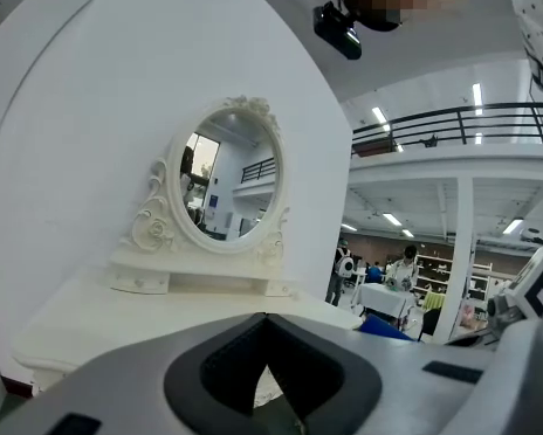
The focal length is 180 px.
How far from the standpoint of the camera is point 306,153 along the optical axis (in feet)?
3.27

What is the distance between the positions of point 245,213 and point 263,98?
0.55m

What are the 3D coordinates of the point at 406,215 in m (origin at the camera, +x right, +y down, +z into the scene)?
(3.908, -0.092, 4.450)

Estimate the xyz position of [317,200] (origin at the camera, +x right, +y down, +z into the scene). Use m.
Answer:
(0.283, -0.105, 1.070)

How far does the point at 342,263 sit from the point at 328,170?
2.82 meters

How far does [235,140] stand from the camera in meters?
0.75

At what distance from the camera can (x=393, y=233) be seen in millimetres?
4944

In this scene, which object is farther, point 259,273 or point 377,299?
point 377,299

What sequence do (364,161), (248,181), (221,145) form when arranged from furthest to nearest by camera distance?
(364,161)
(248,181)
(221,145)

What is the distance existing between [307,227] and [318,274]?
1.147ft

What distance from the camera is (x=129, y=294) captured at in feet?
1.28

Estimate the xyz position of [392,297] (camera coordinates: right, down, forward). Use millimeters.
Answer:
(1429, 923, 1737)

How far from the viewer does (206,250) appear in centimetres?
64.3

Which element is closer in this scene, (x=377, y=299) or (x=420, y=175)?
(x=377, y=299)

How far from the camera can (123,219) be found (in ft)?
1.62

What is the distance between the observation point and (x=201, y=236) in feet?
2.06

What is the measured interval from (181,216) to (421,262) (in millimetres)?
7185

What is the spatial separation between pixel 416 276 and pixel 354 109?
4.27 m

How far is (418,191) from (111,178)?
4.30 meters

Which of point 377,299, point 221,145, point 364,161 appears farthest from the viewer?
point 364,161

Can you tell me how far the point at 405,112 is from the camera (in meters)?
3.45

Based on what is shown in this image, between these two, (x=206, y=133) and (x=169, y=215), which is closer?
(x=169, y=215)

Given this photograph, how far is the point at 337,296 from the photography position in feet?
11.79
